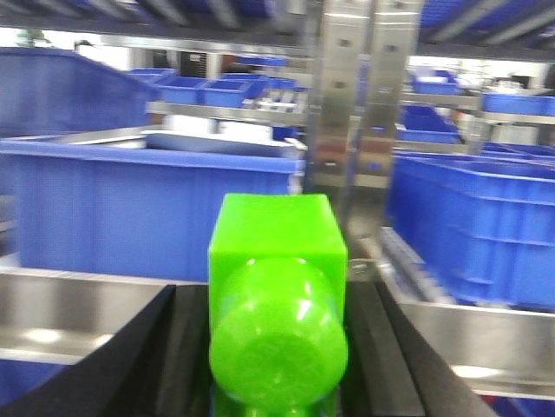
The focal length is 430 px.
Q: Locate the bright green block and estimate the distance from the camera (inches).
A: column 277, row 287, 3 in
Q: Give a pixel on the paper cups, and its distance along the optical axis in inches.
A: no paper cups in this image
